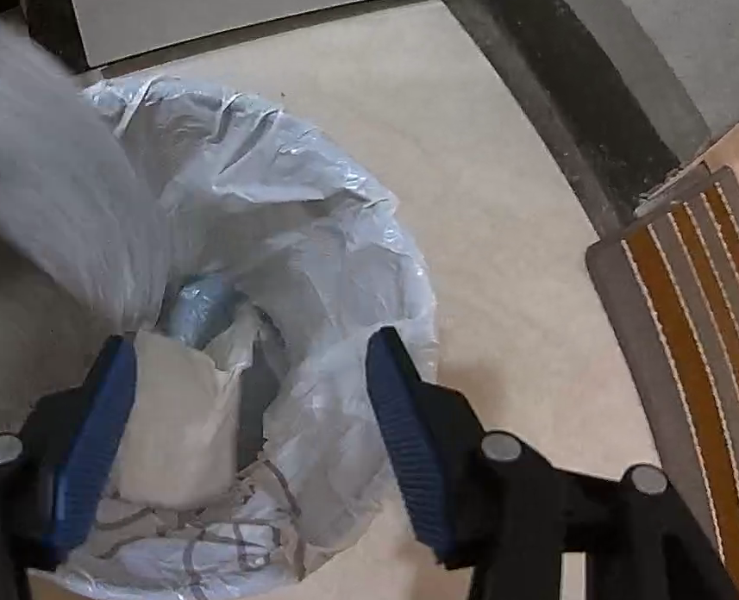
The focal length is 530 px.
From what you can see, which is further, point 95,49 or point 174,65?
point 174,65

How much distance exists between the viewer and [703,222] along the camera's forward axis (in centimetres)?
72.0

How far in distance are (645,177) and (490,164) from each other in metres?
0.227

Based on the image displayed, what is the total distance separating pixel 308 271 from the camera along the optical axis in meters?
0.309

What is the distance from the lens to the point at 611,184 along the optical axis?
69.3cm

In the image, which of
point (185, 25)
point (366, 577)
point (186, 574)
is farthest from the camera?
point (185, 25)

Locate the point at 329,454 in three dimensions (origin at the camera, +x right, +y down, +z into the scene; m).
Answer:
(-0.020, 0.088, 0.294)

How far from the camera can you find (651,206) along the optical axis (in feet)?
2.226

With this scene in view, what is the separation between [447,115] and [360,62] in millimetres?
134

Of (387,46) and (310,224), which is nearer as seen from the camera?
(310,224)

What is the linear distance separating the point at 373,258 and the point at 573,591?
52.2 cm

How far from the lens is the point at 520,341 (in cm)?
59.5

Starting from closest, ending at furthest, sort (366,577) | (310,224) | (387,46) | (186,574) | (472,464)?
(472,464) → (186,574) → (310,224) → (366,577) → (387,46)

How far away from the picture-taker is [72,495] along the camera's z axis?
6.9cm

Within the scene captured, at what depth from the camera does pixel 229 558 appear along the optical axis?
0.745 ft

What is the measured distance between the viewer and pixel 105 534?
231 millimetres

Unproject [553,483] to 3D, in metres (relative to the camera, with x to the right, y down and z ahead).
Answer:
(0.029, 0.029, 0.076)

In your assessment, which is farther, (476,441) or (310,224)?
(310,224)

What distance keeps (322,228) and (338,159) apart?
1.65 inches

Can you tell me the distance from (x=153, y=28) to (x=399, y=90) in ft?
1.042

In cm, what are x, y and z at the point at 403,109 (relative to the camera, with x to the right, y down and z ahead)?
(4.9, -23.6, 63.9)

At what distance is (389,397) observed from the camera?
110mm

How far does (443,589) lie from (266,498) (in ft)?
1.043
